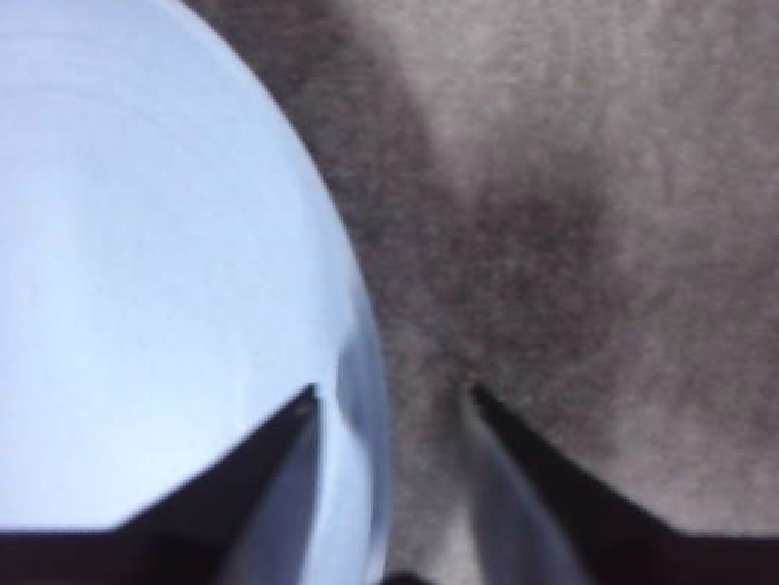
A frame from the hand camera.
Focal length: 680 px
Q: Fingertips to the plate at <79, 211>: how far? No need to be exact.
A: 3 inches
